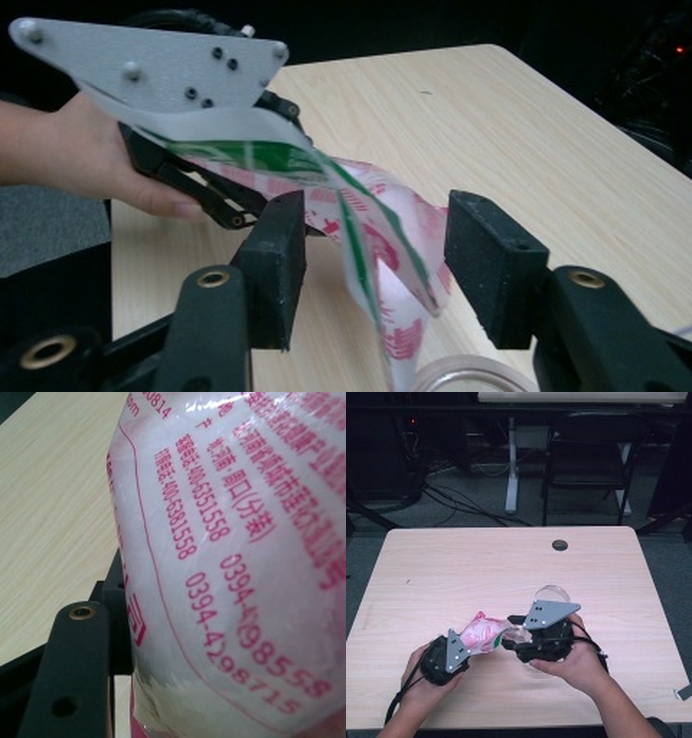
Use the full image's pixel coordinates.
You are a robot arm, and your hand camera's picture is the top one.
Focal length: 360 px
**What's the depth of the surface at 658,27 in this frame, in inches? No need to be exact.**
Approximately 58 in

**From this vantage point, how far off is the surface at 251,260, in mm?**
Approximately 69 mm

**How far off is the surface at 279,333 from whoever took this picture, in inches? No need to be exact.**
Approximately 3 in

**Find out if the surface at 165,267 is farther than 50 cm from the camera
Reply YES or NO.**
NO

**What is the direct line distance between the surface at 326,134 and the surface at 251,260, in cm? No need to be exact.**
Approximately 34 cm

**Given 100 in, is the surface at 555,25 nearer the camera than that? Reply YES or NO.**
YES

